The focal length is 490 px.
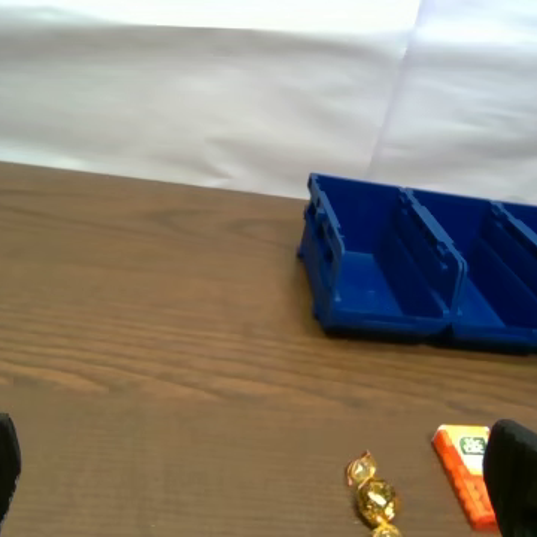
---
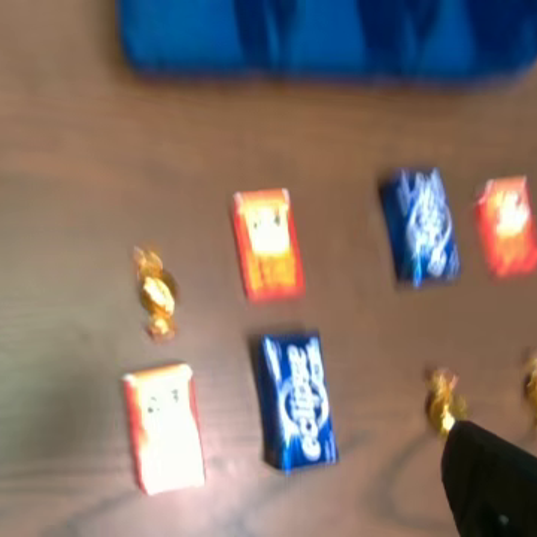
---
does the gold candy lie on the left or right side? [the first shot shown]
right
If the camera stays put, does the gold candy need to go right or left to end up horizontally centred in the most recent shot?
right
